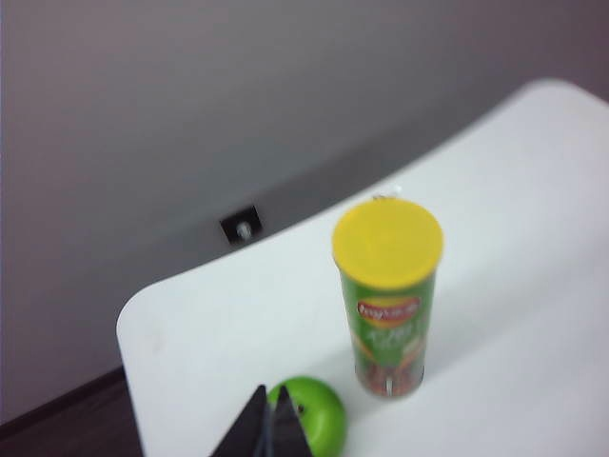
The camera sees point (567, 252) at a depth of 48.4cm.
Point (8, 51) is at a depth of 59.4cm.
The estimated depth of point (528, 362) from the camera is 41.6cm.
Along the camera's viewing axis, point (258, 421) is 8.5cm out.
